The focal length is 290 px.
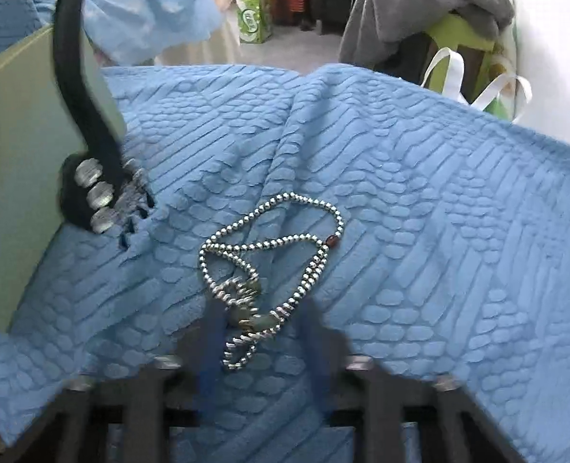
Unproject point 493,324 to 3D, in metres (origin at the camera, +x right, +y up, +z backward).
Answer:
(0.116, -0.050, -0.124)

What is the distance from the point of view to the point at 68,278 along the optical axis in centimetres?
13.3

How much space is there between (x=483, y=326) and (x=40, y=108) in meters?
0.27

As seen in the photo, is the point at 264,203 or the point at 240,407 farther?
the point at 264,203

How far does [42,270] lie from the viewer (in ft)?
0.44

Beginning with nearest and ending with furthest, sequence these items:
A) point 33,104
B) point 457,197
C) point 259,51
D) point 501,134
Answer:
point 33,104, point 457,197, point 501,134, point 259,51

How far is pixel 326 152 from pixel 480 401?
0.17 m

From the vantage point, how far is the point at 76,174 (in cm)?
7.1

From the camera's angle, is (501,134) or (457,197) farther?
(501,134)

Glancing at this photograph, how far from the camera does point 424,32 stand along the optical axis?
0.45 m

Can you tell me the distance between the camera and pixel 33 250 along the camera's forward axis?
5.06 inches

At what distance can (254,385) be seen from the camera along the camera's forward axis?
10.9cm

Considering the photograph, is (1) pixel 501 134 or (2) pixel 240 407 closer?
(2) pixel 240 407

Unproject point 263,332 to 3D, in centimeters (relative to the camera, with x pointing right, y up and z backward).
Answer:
(-0.9, -4.3, -12.0)

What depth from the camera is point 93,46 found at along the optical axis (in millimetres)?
336

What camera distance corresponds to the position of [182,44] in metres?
0.58

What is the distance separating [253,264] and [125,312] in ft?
0.22

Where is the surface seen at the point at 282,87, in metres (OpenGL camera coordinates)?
(0.000, 0.121, -0.226)

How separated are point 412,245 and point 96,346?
0.17m

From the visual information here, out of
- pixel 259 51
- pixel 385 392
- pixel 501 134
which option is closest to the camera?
pixel 385 392

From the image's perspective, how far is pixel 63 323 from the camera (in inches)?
4.65

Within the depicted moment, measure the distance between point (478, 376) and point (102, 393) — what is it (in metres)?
0.16

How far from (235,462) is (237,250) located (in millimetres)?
99
